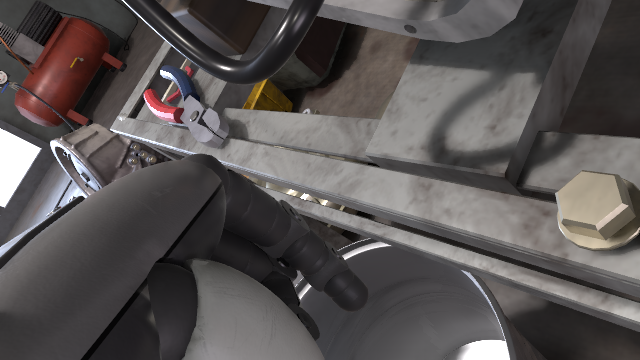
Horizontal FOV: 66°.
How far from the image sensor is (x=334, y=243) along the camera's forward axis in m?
0.829

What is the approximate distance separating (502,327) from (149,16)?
0.313 metres

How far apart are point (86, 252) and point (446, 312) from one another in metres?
0.562

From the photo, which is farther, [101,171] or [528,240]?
[101,171]

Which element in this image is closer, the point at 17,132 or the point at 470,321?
the point at 470,321

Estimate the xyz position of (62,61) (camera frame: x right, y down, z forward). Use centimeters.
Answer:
(-123.8, -57.0, 237.6)

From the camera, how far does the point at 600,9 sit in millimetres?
220

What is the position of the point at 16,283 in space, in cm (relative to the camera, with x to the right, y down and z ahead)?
(-3.8, 1.3, 6.1)

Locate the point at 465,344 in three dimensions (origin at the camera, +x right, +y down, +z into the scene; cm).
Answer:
(18.9, 21.4, 64.3)

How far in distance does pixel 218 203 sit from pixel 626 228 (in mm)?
122

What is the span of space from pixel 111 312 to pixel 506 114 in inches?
7.12

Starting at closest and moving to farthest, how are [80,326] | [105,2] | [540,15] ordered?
[80,326]
[540,15]
[105,2]

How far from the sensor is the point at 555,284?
11.66 inches

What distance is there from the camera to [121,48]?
2850 mm

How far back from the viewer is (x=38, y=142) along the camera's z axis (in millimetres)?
2643

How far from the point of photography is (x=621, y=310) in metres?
0.267

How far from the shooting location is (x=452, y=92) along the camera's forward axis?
23.2 centimetres

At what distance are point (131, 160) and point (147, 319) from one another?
1433mm

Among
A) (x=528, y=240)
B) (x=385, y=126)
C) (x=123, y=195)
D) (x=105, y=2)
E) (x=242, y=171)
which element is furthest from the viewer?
(x=105, y=2)

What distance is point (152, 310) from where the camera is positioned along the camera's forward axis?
0.072m

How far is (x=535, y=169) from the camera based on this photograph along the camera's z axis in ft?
0.641

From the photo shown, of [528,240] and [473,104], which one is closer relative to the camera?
[528,240]

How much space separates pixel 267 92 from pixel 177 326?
1113 millimetres
